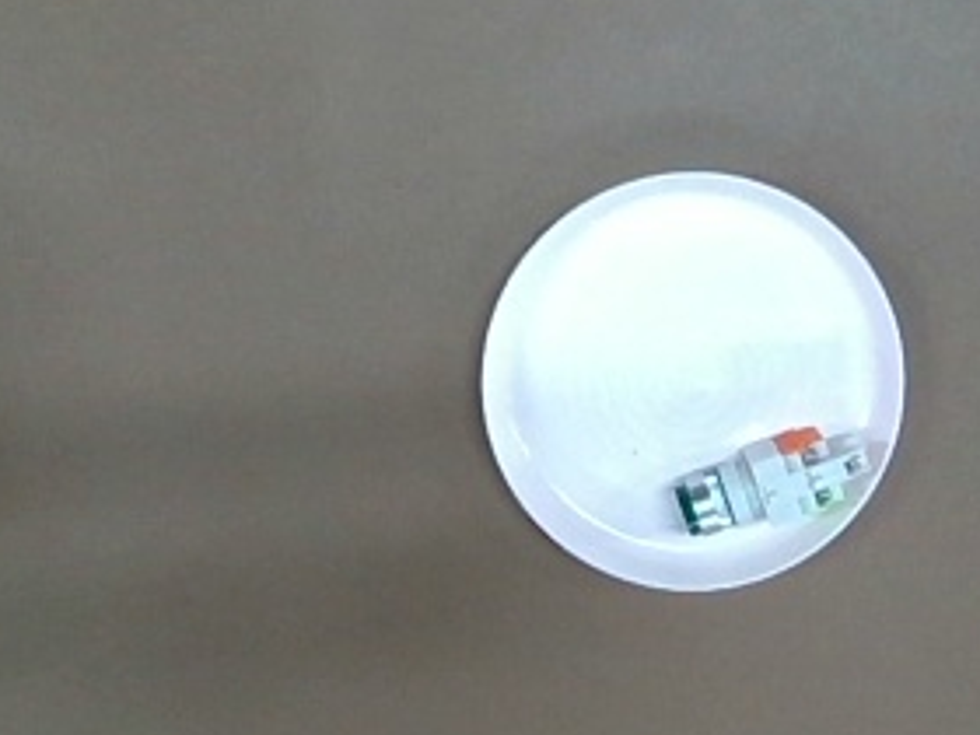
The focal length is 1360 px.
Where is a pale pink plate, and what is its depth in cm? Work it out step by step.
Position in the image: (666, 320)
Endpoints: (481, 383), (904, 383)
Span in pixels = 904 - 481 = 423 px
True span ≈ 18.6 cm
Depth = focal length · true span / span in pixels = 1360 · 18.6 / 423 = 59.8 cm
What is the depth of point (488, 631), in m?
0.620
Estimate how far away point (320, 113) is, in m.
0.604
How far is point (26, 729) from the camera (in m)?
0.628
